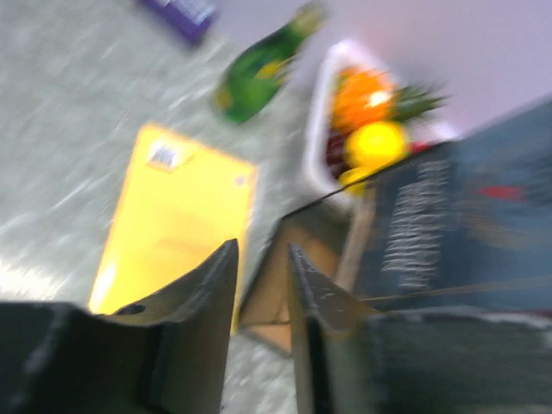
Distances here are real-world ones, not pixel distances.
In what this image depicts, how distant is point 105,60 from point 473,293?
43.5 cm

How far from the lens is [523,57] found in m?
0.459

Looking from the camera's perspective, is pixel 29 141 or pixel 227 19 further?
pixel 227 19

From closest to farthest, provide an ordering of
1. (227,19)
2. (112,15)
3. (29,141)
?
(29,141) < (112,15) < (227,19)

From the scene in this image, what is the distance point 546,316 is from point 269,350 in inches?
12.20

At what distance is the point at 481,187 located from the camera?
22.4 centimetres

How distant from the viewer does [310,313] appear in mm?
74

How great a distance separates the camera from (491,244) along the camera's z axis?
0.195 metres

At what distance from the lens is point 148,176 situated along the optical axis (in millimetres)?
373

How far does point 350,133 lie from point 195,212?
25.2cm

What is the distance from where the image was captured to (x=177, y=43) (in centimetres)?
45.9

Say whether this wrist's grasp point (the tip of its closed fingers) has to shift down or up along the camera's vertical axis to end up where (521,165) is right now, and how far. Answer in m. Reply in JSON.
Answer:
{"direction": "up", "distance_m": 0.045}

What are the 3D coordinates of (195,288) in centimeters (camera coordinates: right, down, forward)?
(-2.1, 2.1, 9.1)

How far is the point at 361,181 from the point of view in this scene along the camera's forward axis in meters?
0.355

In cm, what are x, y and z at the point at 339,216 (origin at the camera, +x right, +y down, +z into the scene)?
(8.2, 0.9, 42.7)

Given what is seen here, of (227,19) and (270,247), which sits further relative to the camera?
(227,19)

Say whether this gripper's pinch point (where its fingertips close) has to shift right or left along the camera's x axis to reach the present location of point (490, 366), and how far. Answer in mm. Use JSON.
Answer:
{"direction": "right", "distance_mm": 26}

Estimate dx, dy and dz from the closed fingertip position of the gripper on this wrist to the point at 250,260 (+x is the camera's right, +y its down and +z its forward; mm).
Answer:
(-25, 48, 280)

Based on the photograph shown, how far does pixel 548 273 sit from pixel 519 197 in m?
0.052

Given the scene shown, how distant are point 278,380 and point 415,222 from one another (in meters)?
0.266

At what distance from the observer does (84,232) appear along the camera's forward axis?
0.332 meters

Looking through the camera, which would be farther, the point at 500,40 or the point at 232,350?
the point at 500,40

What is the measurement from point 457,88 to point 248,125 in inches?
13.16

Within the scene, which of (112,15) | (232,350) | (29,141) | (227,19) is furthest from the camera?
(227,19)

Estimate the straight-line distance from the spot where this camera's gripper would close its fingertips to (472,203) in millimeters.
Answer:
159

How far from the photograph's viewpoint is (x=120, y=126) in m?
0.383

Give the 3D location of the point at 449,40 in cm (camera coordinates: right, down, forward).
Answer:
(24.2, -23.4, 46.3)
